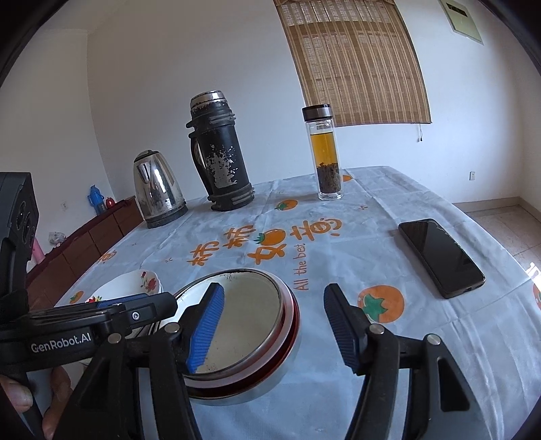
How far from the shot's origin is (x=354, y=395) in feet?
0.38

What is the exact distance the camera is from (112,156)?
1.91 meters

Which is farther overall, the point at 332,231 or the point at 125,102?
the point at 125,102

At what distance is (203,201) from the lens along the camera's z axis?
0.71 metres

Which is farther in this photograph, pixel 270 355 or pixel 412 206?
pixel 412 206

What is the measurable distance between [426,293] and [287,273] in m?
0.18

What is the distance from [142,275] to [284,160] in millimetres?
1642

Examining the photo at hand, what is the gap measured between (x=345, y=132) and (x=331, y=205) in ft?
4.74

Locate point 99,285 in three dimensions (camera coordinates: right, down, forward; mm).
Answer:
(-398, 121, 342)

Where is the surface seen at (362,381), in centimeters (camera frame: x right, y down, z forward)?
(7.2, 11.8, 12.3)

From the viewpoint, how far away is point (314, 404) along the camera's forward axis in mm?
117

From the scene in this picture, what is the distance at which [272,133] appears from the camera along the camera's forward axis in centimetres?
161.9

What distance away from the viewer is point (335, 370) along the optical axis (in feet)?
0.46

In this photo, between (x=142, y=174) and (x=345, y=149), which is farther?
(x=345, y=149)

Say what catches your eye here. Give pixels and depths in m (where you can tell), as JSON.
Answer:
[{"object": "bowls", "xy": [250, 304]}, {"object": "black phone", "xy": [439, 257], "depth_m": 0.204}, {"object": "plate", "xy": [135, 282], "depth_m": 0.263}]

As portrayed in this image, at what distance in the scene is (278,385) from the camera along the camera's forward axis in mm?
139

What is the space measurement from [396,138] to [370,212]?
1.61m

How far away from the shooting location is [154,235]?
538mm
